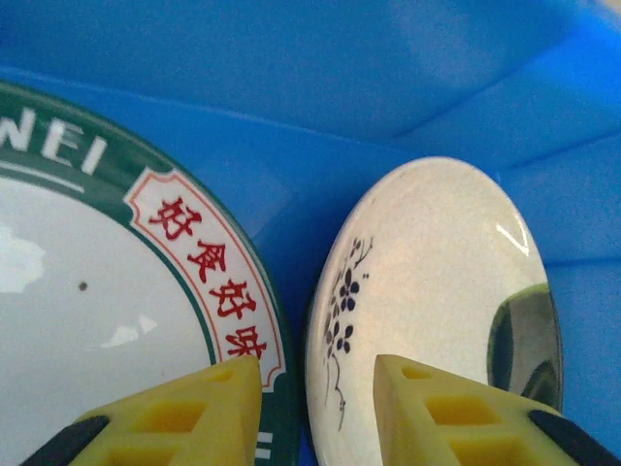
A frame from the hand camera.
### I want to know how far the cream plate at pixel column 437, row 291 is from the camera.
Approximately 16.2 centimeters

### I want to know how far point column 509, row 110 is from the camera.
Approximately 15.3 centimeters

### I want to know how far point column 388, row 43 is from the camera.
Approximately 11.1 centimeters

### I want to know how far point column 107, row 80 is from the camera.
Approximately 11.9 centimeters

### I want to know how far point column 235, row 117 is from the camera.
Approximately 14.5 centimeters

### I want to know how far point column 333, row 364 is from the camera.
Approximately 13.0 centimeters

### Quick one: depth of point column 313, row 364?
Approximately 11.5 centimeters

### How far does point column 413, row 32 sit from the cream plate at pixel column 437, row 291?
Approximately 10.2 centimeters

